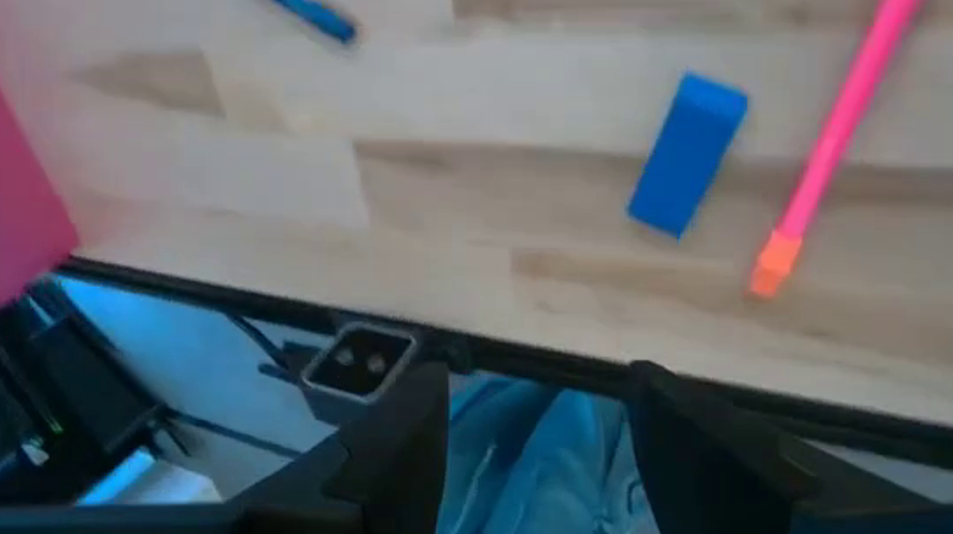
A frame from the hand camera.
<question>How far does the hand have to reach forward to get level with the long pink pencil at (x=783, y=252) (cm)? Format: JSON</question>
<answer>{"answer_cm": 8.1}</answer>
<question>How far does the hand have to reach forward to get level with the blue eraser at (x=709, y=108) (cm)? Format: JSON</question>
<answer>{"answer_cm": 8.5}</answer>
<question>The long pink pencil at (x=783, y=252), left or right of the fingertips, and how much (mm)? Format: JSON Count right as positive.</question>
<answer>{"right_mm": 84}</answer>
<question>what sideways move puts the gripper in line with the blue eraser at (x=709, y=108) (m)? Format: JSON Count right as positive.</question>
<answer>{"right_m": 0.055}</answer>
